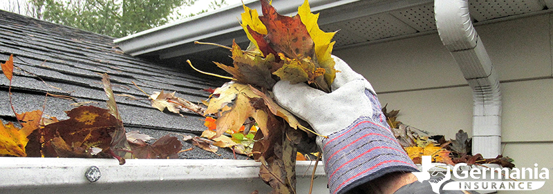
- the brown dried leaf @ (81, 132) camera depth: 68.5 cm
